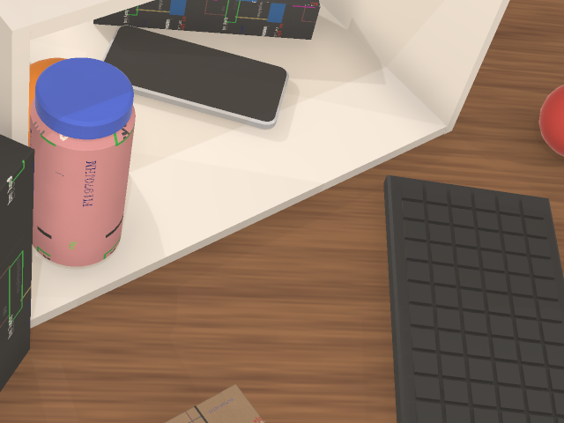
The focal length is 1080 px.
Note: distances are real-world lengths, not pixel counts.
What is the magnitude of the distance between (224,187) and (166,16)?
0.570 ft

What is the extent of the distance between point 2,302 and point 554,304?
39.0 cm

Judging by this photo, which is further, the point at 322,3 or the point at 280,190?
the point at 322,3

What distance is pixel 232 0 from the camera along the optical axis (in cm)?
87.3

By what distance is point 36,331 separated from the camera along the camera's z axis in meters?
0.694

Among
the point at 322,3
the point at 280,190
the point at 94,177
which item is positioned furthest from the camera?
the point at 322,3

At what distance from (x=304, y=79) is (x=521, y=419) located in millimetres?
332

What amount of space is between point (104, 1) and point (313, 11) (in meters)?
0.393

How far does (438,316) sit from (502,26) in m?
0.361

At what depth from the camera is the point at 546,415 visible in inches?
27.99

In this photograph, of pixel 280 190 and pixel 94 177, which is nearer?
pixel 94 177

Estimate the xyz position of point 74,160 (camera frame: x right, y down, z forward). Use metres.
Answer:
(-0.122, -0.030, 0.635)

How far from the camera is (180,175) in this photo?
2.593ft

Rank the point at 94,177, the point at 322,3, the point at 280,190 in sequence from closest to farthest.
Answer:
the point at 94,177 → the point at 280,190 → the point at 322,3

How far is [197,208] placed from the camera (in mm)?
774

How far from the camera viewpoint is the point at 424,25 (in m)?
0.856

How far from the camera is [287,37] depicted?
0.910 m

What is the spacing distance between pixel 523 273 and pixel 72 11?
0.410 metres

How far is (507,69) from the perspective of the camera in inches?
37.63

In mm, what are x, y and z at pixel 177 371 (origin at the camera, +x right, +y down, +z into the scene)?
(-67, 103, 695)

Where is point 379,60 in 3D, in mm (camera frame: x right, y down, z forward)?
(82, -128, 916)

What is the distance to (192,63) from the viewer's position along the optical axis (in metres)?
0.857
